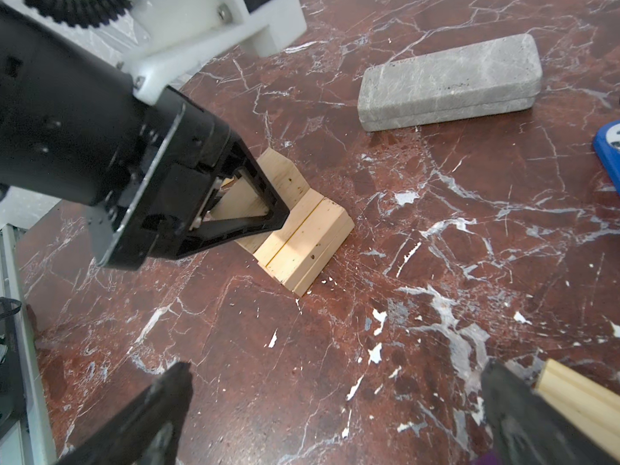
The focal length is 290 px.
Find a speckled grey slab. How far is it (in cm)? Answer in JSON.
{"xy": [450, 80], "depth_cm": 26.9}
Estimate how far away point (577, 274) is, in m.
0.185
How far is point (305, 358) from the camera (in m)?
0.218
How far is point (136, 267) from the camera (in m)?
0.115
